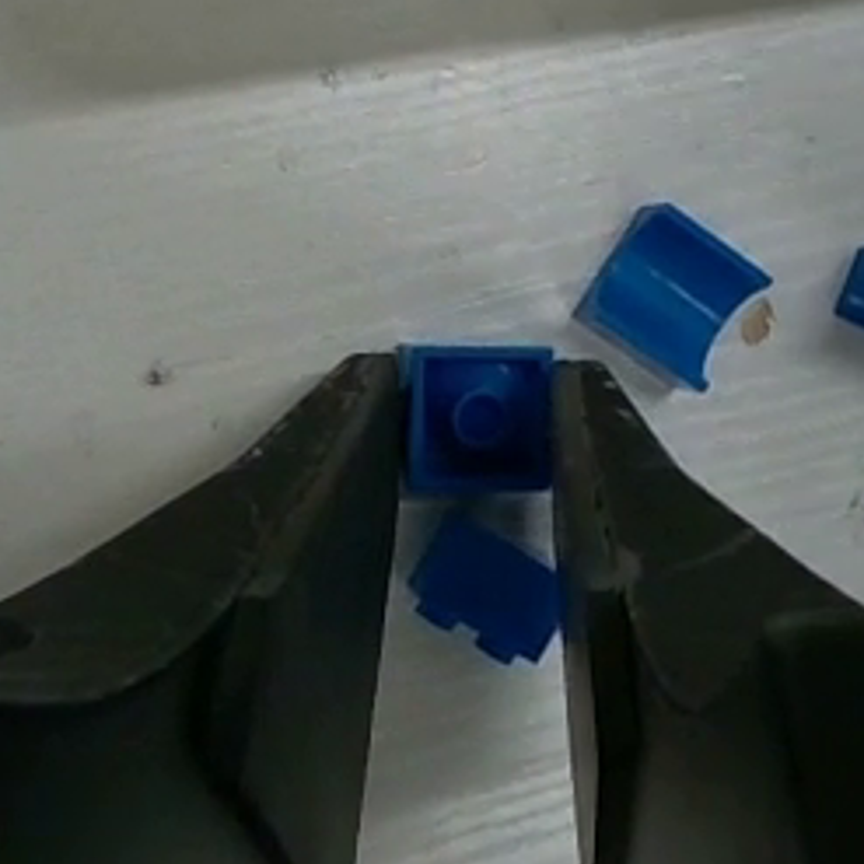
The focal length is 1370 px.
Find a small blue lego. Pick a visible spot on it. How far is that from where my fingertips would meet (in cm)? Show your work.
Where the fingertips would meet: pixel (493, 389), depth ≈ 14.9 cm
Small blue lego: pixel (480, 585), depth ≈ 15.2 cm
Forward = object depth - fingertip depth = 15.2 - 14.9 = 0.3 cm
Right of the fingertips ≈ -0.1 cm
Down from the fingertips ≈ 2.2 cm
Straight-line distance = sqrt(forward^2 + right^2 + down^2) = sqrt(0.3^2 + (-0.1)^2 + 2.2^2) = 2.2 cm
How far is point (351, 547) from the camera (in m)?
0.107
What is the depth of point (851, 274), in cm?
16.8
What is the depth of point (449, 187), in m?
0.157
